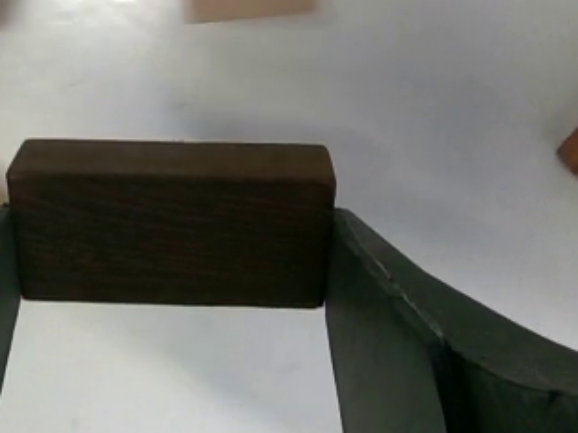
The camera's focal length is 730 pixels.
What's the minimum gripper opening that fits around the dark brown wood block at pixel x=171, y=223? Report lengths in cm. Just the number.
3.1
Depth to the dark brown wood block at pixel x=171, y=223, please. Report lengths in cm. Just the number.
13.2
